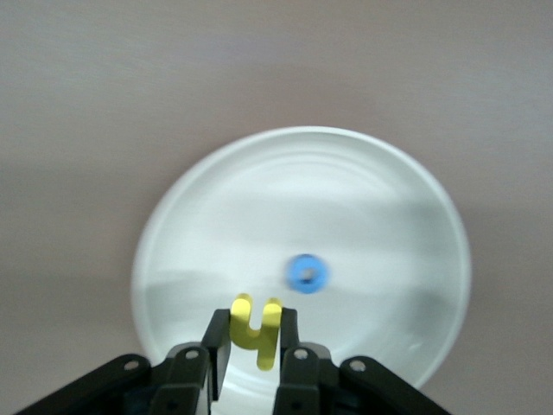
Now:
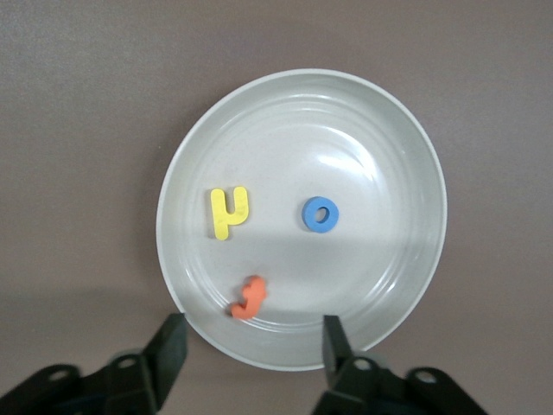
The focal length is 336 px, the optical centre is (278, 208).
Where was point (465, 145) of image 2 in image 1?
[498, 183]
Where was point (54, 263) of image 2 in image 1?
[56, 325]
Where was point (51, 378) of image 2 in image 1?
on the gripper
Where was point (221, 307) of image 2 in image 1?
hidden
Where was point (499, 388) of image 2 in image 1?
out of view
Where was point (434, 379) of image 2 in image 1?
on the gripper
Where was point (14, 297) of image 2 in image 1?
[24, 356]
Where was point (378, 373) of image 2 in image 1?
on the gripper
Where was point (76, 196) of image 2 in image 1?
[68, 264]
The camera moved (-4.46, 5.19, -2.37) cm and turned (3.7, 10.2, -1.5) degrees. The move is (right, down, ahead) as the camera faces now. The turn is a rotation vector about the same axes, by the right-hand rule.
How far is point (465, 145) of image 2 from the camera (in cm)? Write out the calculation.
Match in image 1: (498, 183)
Lens distortion: small
Without the rotation = (498, 183) rotated by (-3.7, -10.2, 1.5) degrees = (421, 211)
Shift in y = 211 - 145 = 66 px
Pixels from centre = 211 - 208 = 3 px
Depth = (focal length * move down - pixels from centre * move ahead) / shift = (336 * 5.19 - 3 * (-2.37)) / 66 = (1743.84 - (-7.11)) / 66 = 1750.95 / 66 = 26.5 cm
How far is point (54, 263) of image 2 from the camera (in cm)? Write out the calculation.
Match in image 1: (56, 325)
Lens distortion: small
Without the rotation = (56, 325) rotated by (-3.7, -10.2, 1.5) degrees = (-55, 363)
Shift in x = -55 - 54 = -109 px
Pixels from centre = -55 - 278 = -333 px
Depth = (focal length * move right - pixels from centre * move ahead) / shift = (336 * (-4.46) - (-333) * (-2.37)) / (-109) = (-1498.56 - 789.21) / (-109) = -2287.77 / (-109) = 21.0 cm
